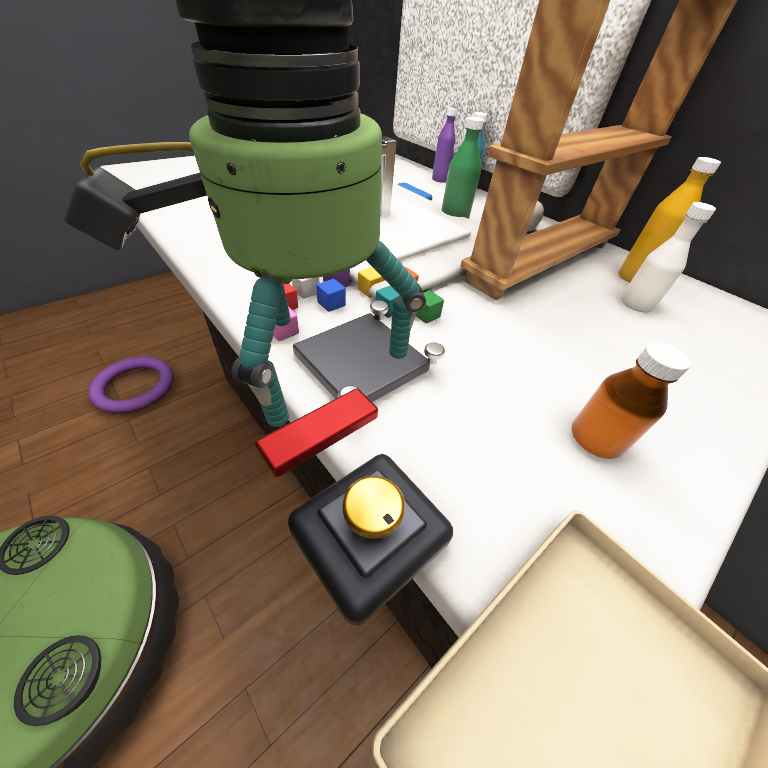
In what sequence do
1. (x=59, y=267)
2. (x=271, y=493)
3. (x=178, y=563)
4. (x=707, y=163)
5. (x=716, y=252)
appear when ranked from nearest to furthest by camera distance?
(x=707, y=163) → (x=716, y=252) → (x=178, y=563) → (x=271, y=493) → (x=59, y=267)

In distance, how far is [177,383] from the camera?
1.559 m

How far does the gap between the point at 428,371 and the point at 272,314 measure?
0.356 m

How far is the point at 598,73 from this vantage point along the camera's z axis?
71.6cm

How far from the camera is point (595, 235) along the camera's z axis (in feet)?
2.580

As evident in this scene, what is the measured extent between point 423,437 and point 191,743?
982 millimetres

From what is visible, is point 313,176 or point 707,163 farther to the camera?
point 707,163

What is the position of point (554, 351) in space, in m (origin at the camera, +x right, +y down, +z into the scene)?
(0.269, -0.051, 0.565)

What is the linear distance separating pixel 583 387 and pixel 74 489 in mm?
1535

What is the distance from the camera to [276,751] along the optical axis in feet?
2.695

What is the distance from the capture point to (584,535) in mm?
355

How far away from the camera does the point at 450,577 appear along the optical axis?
0.326 m

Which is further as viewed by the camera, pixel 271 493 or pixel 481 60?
pixel 271 493

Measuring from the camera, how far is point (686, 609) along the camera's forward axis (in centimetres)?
30.1

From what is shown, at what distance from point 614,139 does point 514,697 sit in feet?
2.678

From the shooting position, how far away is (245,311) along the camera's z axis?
0.575m

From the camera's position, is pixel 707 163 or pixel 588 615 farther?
pixel 707 163

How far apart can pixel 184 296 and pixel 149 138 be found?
751mm

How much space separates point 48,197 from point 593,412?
2333mm

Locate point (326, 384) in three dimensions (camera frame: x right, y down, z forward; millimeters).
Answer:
(-74, 1, 461)

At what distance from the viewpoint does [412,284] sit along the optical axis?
223mm

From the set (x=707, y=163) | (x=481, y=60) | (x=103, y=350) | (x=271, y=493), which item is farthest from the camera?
(x=103, y=350)

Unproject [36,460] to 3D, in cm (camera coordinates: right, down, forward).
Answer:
(-122.7, 27.0, 126.4)
